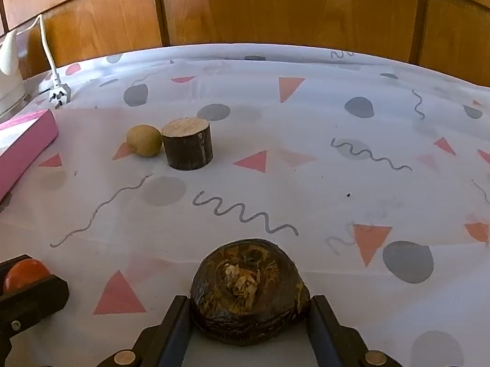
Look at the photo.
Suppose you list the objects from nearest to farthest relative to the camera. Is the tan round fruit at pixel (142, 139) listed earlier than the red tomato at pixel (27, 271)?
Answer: no
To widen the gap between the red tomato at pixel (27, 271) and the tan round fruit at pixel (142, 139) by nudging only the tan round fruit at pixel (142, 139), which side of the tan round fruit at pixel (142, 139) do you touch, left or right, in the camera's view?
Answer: left
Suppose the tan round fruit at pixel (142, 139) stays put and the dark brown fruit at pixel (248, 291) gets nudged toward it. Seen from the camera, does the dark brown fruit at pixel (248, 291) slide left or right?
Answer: left
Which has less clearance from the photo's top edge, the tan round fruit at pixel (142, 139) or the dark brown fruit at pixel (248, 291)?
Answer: the tan round fruit
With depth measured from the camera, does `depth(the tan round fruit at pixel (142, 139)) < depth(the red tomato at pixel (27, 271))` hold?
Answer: no
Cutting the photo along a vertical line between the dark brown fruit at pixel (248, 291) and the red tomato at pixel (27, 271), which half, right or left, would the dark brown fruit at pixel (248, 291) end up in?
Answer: right
